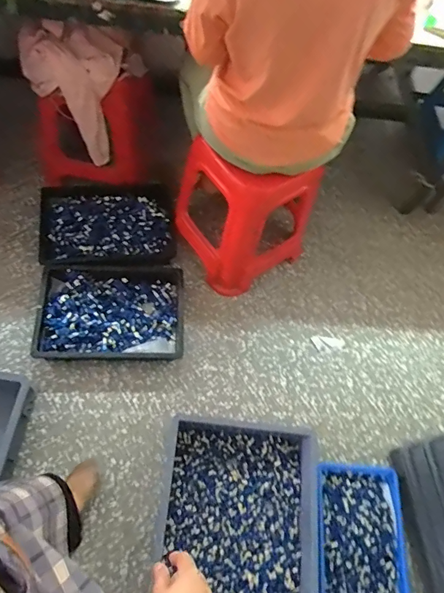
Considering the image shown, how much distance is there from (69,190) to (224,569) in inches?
51.01

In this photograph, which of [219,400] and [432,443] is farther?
[219,400]

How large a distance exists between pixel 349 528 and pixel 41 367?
99.2 centimetres

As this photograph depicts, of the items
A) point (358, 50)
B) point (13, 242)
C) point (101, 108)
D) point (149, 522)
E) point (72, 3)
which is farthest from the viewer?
point (13, 242)

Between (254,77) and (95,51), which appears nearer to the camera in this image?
(254,77)

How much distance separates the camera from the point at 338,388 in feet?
4.659

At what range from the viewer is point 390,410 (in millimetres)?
1407

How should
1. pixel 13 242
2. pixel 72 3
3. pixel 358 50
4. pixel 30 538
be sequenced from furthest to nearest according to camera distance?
pixel 13 242
pixel 72 3
pixel 358 50
pixel 30 538

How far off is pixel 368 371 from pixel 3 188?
1.417 m

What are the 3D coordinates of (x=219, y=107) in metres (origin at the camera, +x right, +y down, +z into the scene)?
(-0.005, -0.456, 1.067)

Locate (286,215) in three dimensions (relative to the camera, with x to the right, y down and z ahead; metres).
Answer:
(0.242, -0.304, 1.673)

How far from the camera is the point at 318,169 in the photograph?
1.223m

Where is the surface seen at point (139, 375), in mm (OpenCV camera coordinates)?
(-253, 241, 1357)

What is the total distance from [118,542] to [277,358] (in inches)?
27.22

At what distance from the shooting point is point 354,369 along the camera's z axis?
1.452 metres

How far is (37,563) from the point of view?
61.4 cm

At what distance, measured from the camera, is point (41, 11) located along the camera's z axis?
43.56 inches

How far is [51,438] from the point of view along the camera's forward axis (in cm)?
125.7

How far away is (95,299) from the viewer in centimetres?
139.8

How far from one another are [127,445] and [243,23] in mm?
1079

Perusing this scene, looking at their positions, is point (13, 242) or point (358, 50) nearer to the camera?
point (358, 50)

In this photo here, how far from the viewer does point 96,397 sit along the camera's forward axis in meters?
1.312

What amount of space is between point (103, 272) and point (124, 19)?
71.0 centimetres
